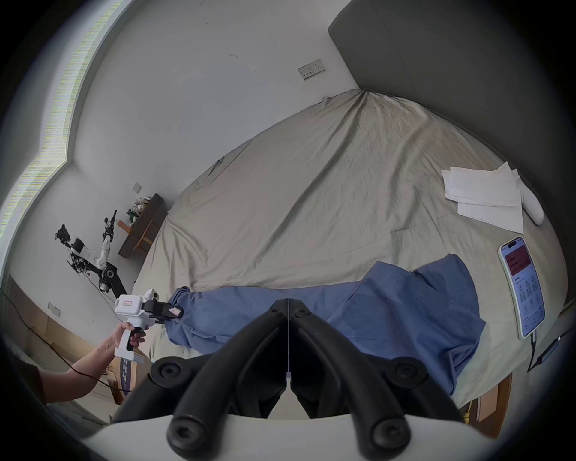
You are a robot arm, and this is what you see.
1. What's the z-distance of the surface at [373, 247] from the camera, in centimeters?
About 25.2 centimeters
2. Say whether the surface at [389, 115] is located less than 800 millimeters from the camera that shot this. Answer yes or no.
Yes
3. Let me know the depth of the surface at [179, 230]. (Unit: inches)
About 34.0 inches
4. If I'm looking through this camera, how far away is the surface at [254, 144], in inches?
About 41.7 inches
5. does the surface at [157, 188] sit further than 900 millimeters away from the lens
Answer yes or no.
Yes
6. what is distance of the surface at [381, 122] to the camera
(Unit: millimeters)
About 455 millimeters
